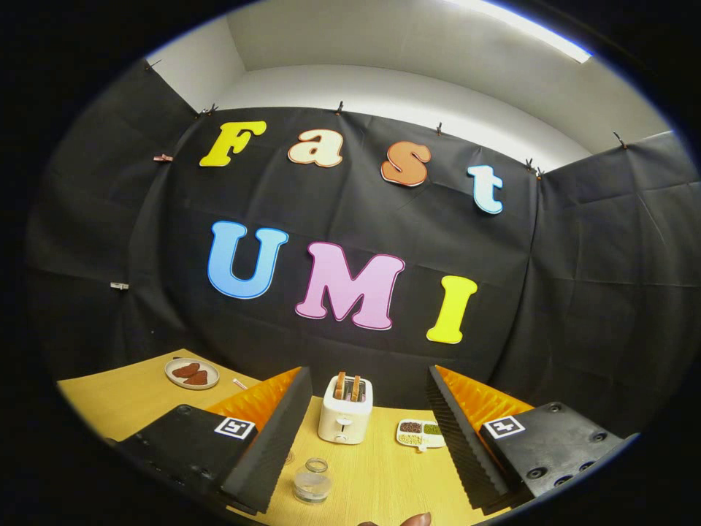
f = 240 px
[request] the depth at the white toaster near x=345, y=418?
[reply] About 16.7 inches.
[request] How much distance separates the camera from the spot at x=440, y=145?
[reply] Around 34.5 inches.
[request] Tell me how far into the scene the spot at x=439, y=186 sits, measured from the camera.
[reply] It's about 33.4 inches away.
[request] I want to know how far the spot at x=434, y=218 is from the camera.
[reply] I'd say 32.9 inches.
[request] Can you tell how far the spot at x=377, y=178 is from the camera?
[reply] 33.7 inches from the camera.
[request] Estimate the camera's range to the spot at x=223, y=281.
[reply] Maybe 32.5 inches.
